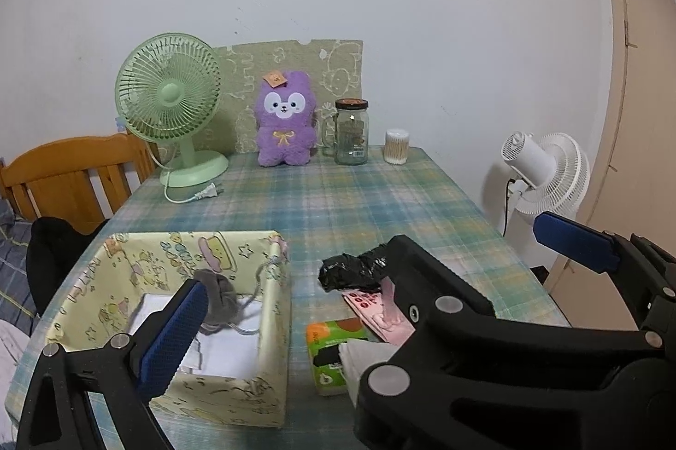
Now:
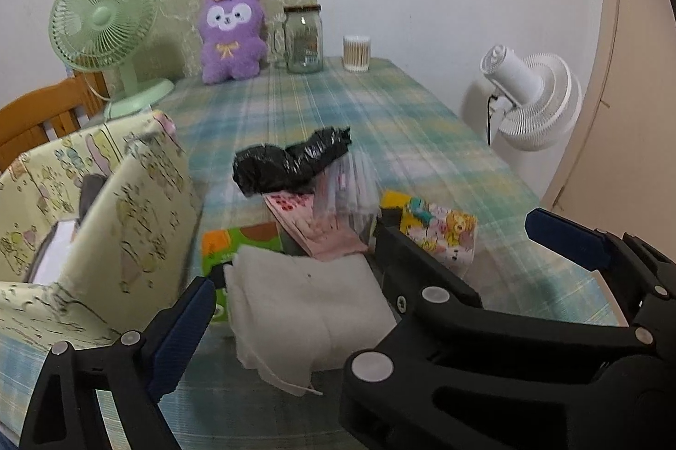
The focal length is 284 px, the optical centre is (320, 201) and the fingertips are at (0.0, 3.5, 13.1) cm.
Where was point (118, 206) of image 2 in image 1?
[276, 319]
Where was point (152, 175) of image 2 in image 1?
[281, 288]
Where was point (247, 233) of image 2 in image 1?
[341, 325]
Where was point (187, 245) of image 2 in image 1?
[289, 330]
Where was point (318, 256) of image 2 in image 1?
[392, 342]
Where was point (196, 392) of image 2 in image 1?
[306, 434]
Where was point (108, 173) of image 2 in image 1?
[218, 271]
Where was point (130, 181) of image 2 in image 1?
[277, 298]
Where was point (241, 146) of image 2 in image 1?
[312, 244]
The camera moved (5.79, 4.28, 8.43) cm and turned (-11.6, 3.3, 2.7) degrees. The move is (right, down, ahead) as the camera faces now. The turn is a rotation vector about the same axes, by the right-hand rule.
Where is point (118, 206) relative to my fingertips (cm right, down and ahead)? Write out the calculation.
Match in image 1: (276, 319)
Lens distortion: too large to triangulate
Depth ≈ 11.1 cm
Right of the camera ≈ -9.7 cm
Down from the camera ≈ 0.2 cm
From the fingertips = (right, down, depth) - fingertips = (-9.7, 0.2, 11.1) - (0.0, 3.5, 13.1) = (-9.7, -3.3, -2.0) cm
Is that point where the fingertips would close? no
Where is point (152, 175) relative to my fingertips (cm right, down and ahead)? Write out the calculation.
Match in image 1: (281, 288)
Lens distortion: too large to triangulate
Depth ≈ 14.9 cm
Right of the camera ≈ -10.1 cm
Down from the camera ≈ -1.6 cm
From the fingertips = (right, down, depth) - fingertips = (-10.1, -1.6, 14.9) - (0.0, 3.5, 13.1) = (-10.1, -5.1, 1.8) cm
Is that point where the fingertips would close? no
